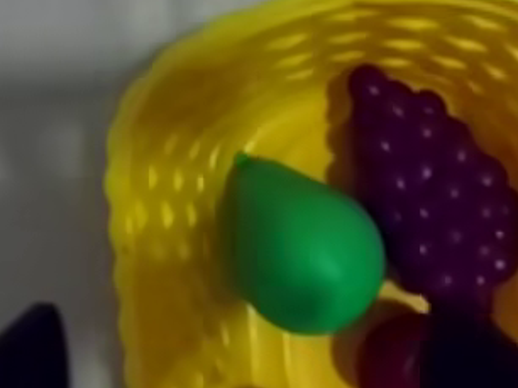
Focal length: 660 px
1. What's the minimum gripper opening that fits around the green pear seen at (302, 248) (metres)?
I'd say 0.082 m.
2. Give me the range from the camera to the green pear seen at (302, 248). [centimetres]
The depth is 27.2 cm.
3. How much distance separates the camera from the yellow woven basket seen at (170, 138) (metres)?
0.266 m or so.
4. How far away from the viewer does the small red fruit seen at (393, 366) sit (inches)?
Roughly 11.5 in.
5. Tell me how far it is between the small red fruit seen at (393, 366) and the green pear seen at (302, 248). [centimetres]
Roughly 8.2 cm in a straight line.
